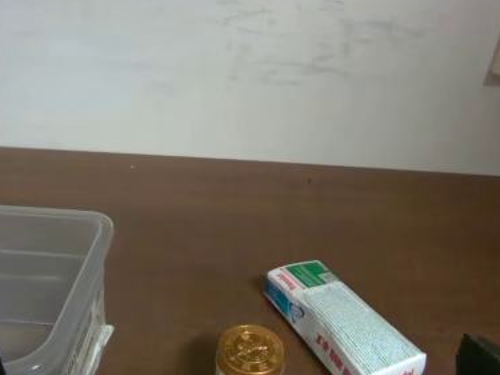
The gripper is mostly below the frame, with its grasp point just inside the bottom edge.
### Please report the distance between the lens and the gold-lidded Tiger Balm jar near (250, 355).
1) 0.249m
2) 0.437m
1

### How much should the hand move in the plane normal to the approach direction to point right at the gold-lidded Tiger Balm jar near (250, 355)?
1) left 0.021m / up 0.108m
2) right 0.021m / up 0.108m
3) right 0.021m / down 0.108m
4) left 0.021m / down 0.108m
3

